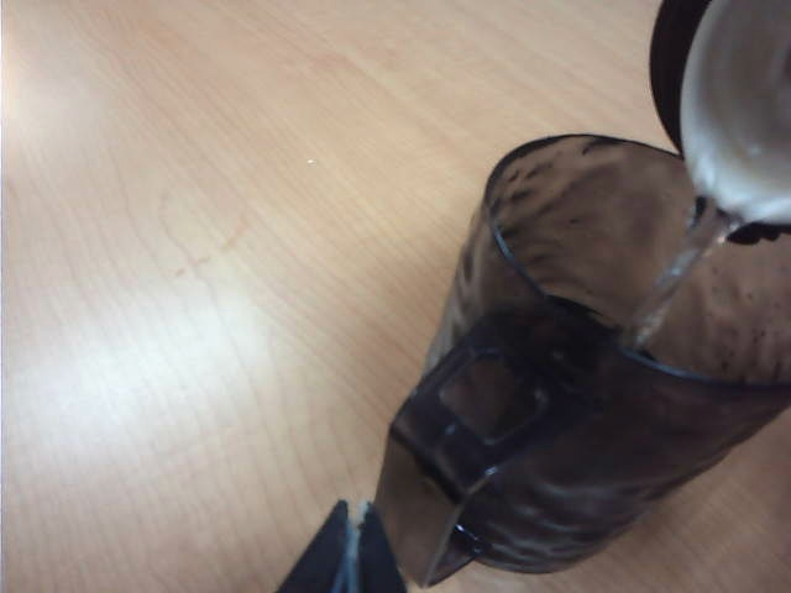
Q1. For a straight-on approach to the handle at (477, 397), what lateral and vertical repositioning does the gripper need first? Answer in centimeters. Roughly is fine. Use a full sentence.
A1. The move is 2 cm to the right and 2 cm up.

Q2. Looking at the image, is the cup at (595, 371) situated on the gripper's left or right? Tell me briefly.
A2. I'm going with right.

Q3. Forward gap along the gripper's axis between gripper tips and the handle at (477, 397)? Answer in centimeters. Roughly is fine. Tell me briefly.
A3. 1 cm forward.

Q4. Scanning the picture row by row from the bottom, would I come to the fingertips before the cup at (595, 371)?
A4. Yes.

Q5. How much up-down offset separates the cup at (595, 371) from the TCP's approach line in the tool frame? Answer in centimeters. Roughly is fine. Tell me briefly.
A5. Move 2 cm up.

